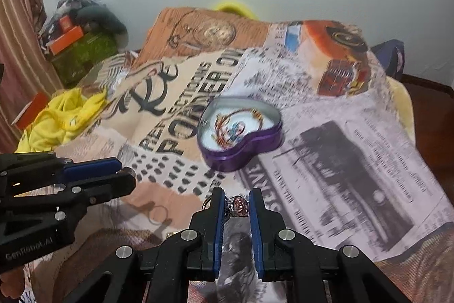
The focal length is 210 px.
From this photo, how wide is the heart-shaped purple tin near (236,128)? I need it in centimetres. about 9.6 cm
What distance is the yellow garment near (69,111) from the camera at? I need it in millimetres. about 521 mm
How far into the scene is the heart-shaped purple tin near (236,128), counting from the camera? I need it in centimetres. about 24.3 cm
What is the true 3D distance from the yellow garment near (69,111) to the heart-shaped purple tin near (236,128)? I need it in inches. about 24.0 in
